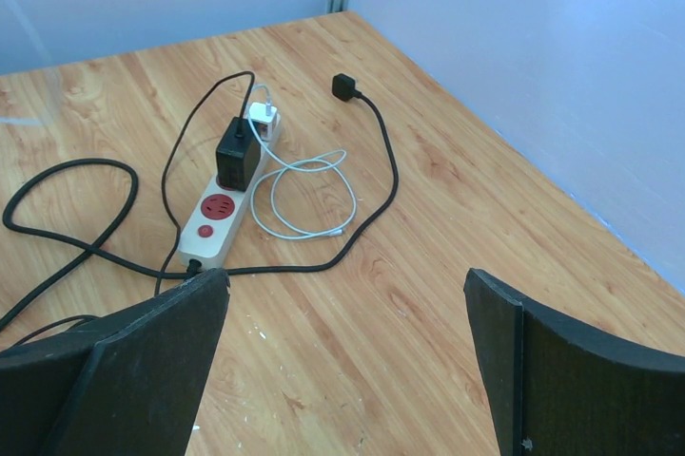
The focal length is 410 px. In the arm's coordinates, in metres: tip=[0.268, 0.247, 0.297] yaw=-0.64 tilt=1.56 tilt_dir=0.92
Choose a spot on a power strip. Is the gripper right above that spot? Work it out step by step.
Power strip: pixel (221, 209)
Spot straight below the gripper: (290, 443)
Offset right in the image ≈ -0.105 m
Offset up in the image ≈ 0.225 m
Image right, in the arm's axes = (cos(yaw), sin(yaw)) = (cos(-0.64), sin(-0.64)) = (0.802, -0.597)
Image up, in the arm's axes = (-sin(yaw), cos(yaw)) = (0.597, 0.802)
Move = offset right * image right + offset up * image up = -0.105 * (0.802, -0.597) + 0.225 * (0.597, 0.802) = (0.050, 0.243) m
Goal = tip + move = (0.268, 0.247) + (0.050, 0.243) = (0.318, 0.490) m
Length of the move = sqrt(0.050^2 + 0.243^2) = 0.248 m
Lined up (within 0.02 m)? 0.248 >= 0.02, so no
